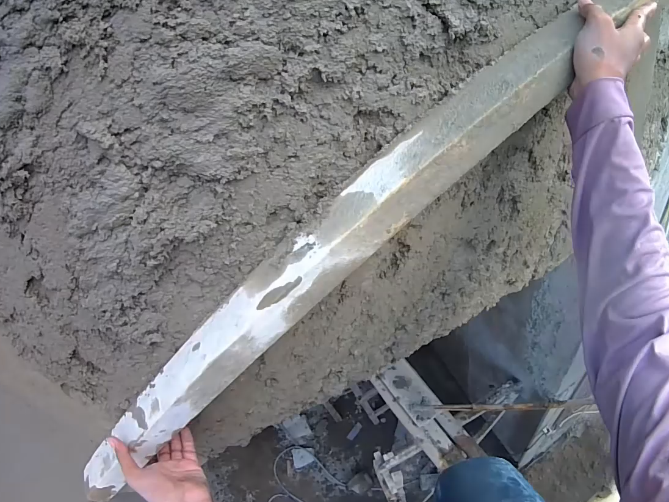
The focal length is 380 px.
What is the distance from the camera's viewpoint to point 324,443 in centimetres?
352.8

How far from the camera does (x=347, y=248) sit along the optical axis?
0.31m

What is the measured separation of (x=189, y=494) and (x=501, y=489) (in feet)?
1.43

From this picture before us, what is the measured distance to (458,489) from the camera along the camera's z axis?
0.47m

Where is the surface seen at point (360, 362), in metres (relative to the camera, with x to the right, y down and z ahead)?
(0.035, 0.160, 0.528)

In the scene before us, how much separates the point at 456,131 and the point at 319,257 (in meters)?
0.15

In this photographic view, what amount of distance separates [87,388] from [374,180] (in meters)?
0.41

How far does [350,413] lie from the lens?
12.086 ft

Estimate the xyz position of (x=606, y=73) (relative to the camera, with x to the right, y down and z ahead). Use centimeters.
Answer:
(22.7, -15.9, 23.6)

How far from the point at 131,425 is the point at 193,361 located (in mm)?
152

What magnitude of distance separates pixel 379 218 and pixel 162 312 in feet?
0.74

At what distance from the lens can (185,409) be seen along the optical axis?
1.164ft

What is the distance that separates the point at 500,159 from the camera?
0.39 m

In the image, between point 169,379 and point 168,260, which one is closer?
point 168,260

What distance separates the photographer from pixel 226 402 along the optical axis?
46.7 cm

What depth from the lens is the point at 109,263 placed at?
286 mm

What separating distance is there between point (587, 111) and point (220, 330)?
0.39m

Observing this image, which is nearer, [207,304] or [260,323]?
[260,323]

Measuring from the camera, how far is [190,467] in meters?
0.39

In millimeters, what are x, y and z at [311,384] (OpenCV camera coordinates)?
(-38, 191, 519)
